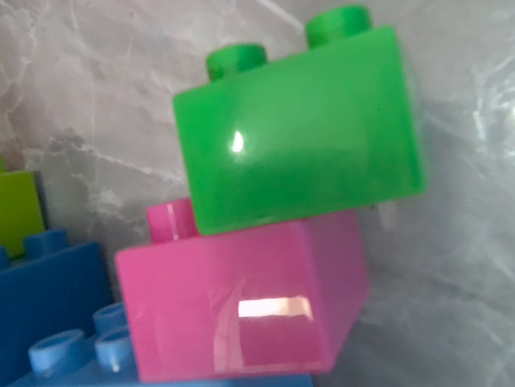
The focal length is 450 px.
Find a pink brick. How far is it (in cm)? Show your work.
Location: (240, 302)
Edges: (240, 230), (248, 375)
Size in the image = √((248 - 240)² + (375 - 230)²) = 145 px
Real size ≈ 1.9 cm
Depth = focal length · real size / size in the image = 450 · 1.9 / 145 = 5.9 cm
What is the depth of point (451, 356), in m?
0.088
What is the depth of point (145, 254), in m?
0.069
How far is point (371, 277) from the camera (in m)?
0.092
